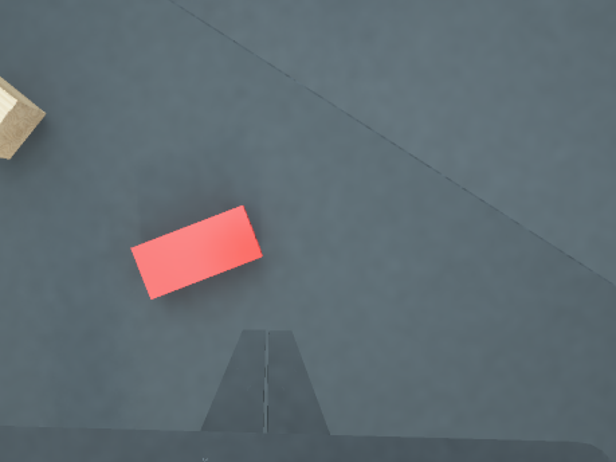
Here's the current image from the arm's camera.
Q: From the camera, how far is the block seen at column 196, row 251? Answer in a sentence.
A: The camera is 360 mm from the block seen at column 196, row 251.
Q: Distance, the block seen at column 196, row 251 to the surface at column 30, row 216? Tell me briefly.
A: ~148 mm
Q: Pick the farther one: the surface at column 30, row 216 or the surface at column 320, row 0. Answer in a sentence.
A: The surface at column 320, row 0 is farther.
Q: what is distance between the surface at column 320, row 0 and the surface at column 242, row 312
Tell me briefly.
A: 981 mm
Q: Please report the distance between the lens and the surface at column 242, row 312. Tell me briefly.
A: Estimated at 400 mm.
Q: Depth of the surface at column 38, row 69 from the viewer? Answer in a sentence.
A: I'd say 371 mm.
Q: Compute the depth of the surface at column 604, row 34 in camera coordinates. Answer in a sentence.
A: I'd say 1233 mm.
